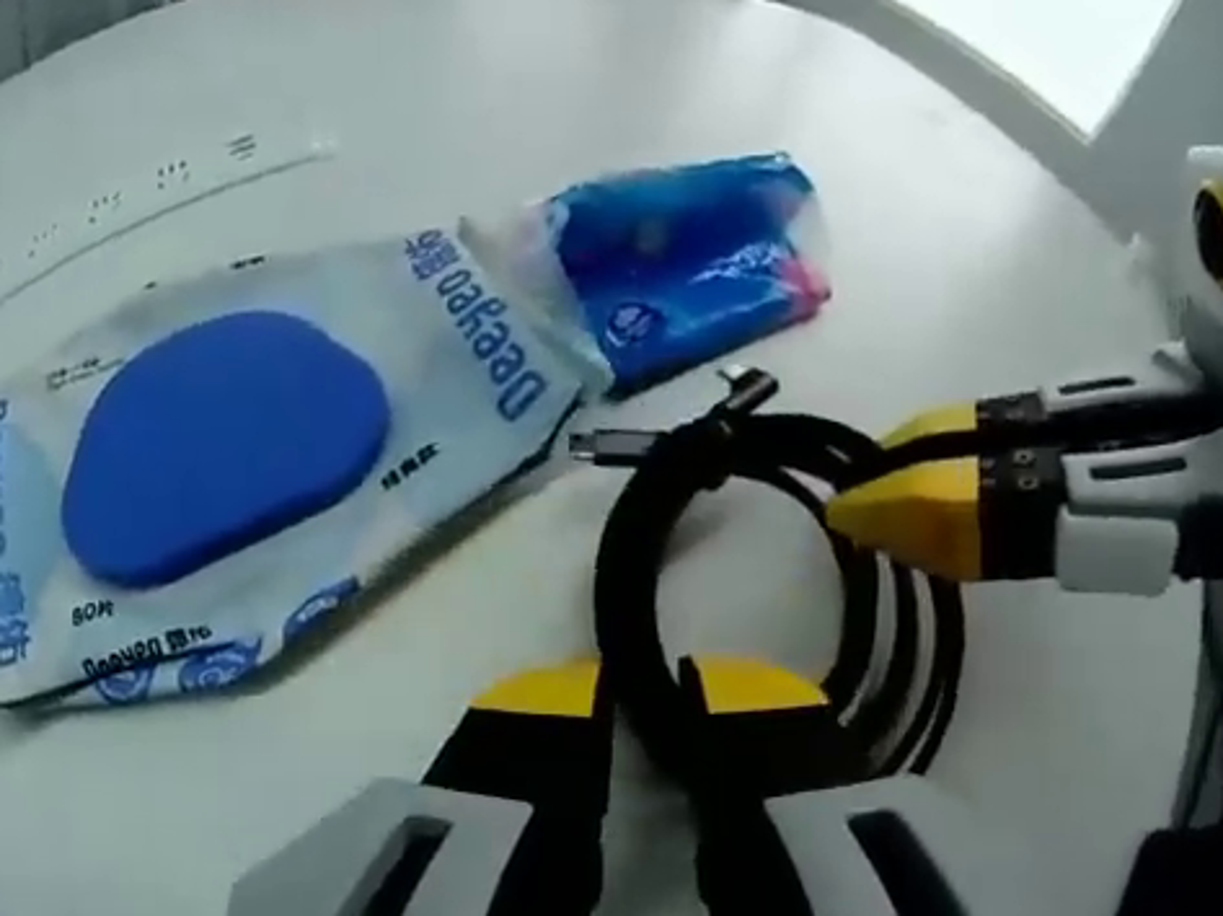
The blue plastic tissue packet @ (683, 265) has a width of 7.5cm.
